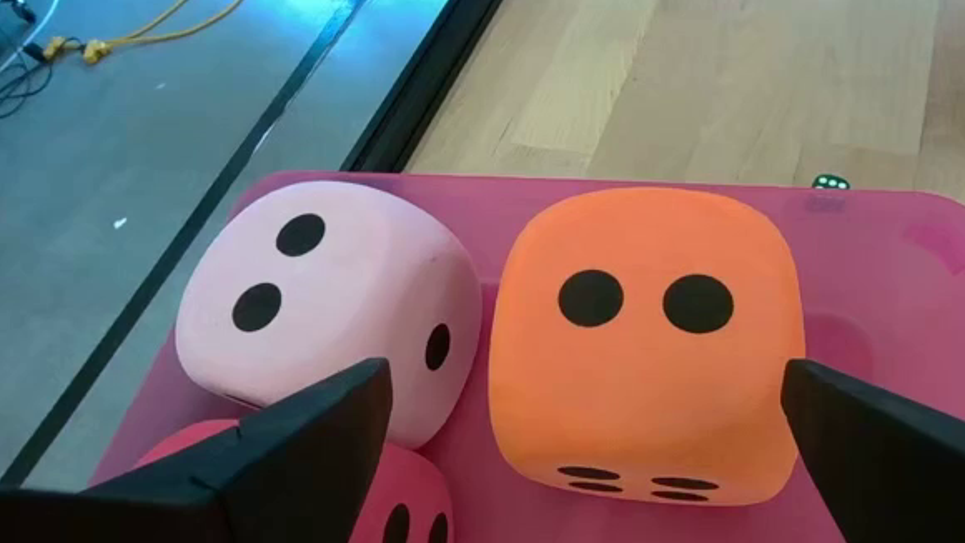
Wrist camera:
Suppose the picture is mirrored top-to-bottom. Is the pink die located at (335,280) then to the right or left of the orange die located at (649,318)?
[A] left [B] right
A
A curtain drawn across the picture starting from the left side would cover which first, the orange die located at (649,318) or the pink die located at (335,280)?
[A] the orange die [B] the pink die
B
